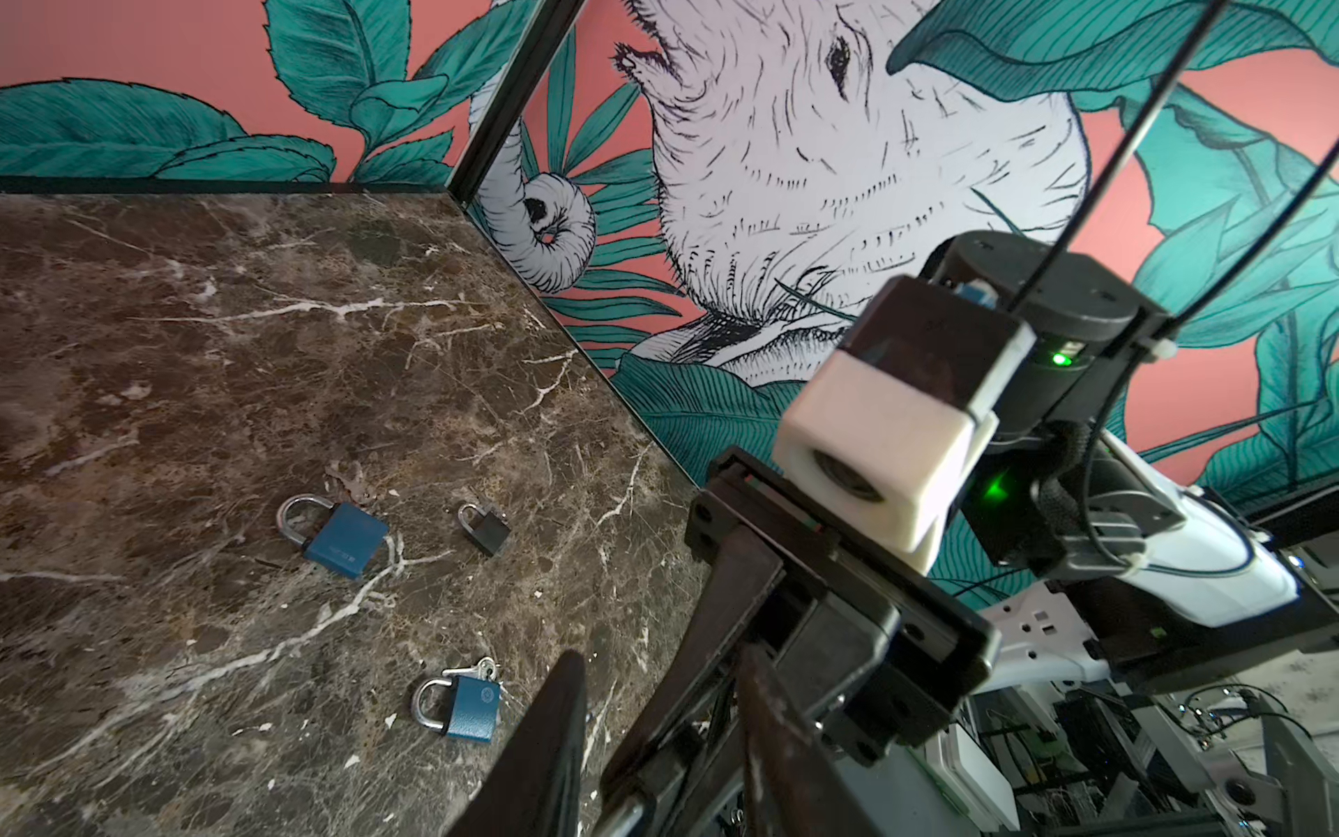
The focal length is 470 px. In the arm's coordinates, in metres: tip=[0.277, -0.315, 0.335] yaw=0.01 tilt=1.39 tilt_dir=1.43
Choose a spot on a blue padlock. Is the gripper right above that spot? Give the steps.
Blue padlock: at (346, 542)
Where the gripper would land: below the picture
Error right in the picture ≈ -0.050 m
Error up in the picture ≈ 0.171 m
Picture right, in the arm's axes = (cos(yaw), sin(yaw)) = (cos(0.01), sin(0.01)) = (1.000, 0.010)
Picture up, in the arm's axes = (-sin(yaw), cos(yaw)) = (-0.010, 1.000)
Move = error right × picture right + error up × picture up = -0.050 × (1.000, 0.010) + 0.171 × (-0.010, 1.000) = (-0.052, 0.171) m
New position = tip + move = (0.277, -0.315) + (-0.052, 0.171) = (0.225, -0.144) m
Distance to move = √((-0.052)² + 0.171²) = 0.179 m
Lined up (within 0.02 m)? 0.179 ≥ 0.02, so no
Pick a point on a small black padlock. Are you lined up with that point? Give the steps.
Small black padlock: at (490, 530)
Where the gripper would land: below the picture
Error right in the picture ≈ 0.053 m
Error up in the picture ≈ 0.229 m
Picture right, in the arm's axes = (cos(yaw), sin(yaw)) = (cos(0.01), sin(0.01)) = (1.000, 0.010)
Picture up, in the arm's axes = (-sin(yaw), cos(yaw)) = (-0.010, 1.000)
Move = error right × picture right + error up × picture up = 0.053 × (1.000, 0.010) + 0.229 × (-0.010, 1.000) = (0.051, 0.230) m
New position = tip + move = (0.277, -0.315) + (0.051, 0.230) = (0.328, -0.085) m
Distance to move = √(0.051² + 0.230²) = 0.236 m
Lined up (within 0.02 m)? 0.236 ≥ 0.02, so no
